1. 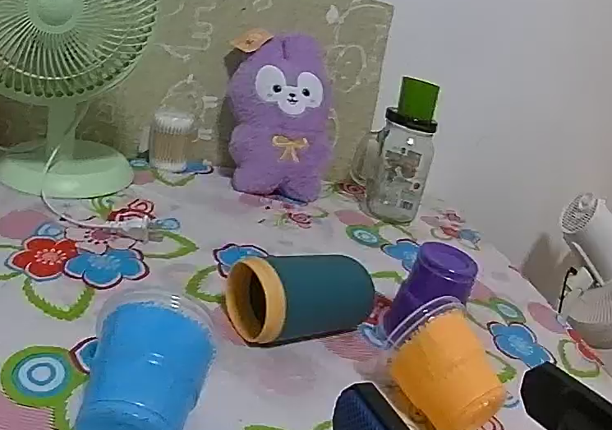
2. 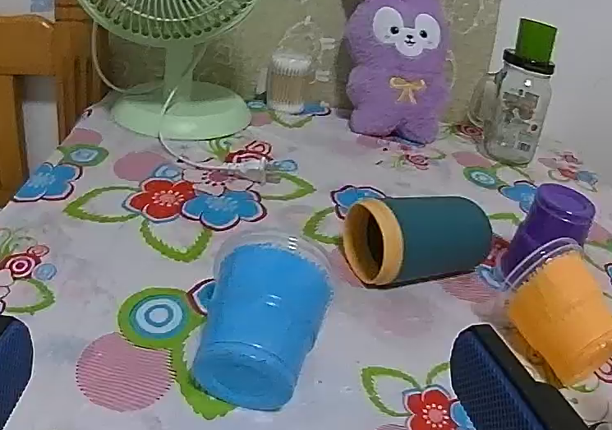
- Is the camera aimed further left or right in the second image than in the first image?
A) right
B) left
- B
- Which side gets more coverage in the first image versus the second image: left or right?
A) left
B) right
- B
